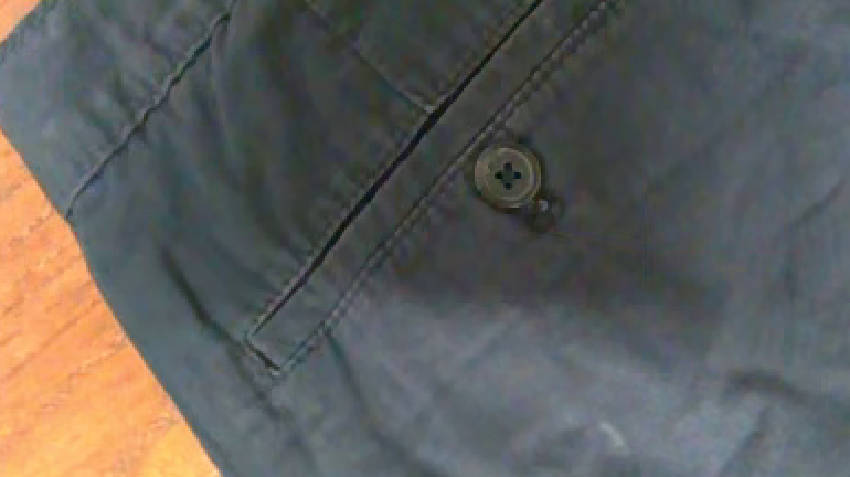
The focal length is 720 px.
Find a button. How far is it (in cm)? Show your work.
Location: (508, 179)
Edges: (475, 177), (542, 177)
Apparent span = 542 - 475 = 67 px
Physical span ~ 1.5 cm
Depth = focal length * physical span / apparent span = 720 * 1.5 / 67 = 16.1 cm
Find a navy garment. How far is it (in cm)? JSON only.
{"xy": [572, 425], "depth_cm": 16.6}
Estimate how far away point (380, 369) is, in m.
0.171
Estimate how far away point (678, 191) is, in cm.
16.1
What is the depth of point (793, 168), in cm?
15.7
